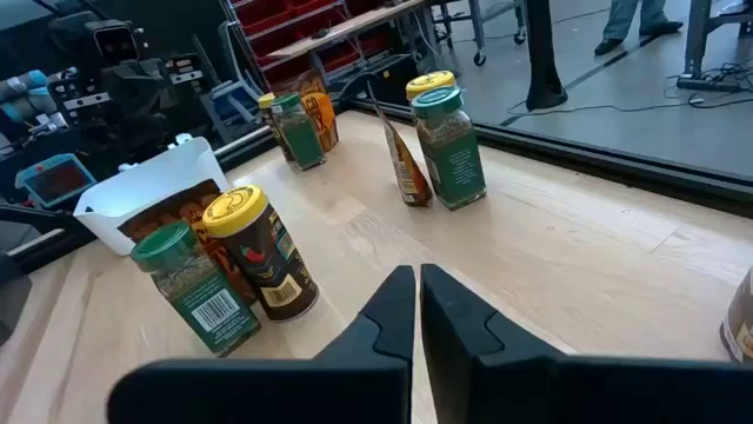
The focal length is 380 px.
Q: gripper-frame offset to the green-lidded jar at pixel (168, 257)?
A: Left 6.1 inches, down 2.5 inches, forward 5.4 inches
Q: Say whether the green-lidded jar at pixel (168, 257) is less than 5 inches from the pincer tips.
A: No
